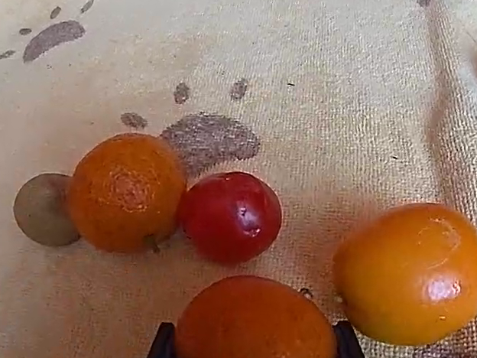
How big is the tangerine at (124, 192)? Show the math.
Actual size ≈ 3.8 cm
Edges: (108, 252), (141, 135)
Size in pixels = √((141 - 108)² + (252 - 135)²) = 122 px
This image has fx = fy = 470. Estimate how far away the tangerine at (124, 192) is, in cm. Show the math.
Distance = focal length · actual size / size in pixels = 470 · 3.8 / 122 = 14.6 cm
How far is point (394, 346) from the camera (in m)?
0.12
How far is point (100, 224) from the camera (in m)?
0.14
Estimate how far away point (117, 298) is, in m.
0.15
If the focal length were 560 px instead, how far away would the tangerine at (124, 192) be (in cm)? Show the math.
Distance = focal length · actual size / size in pixels = 560 · 3.8 / 122 = 17.4 cm
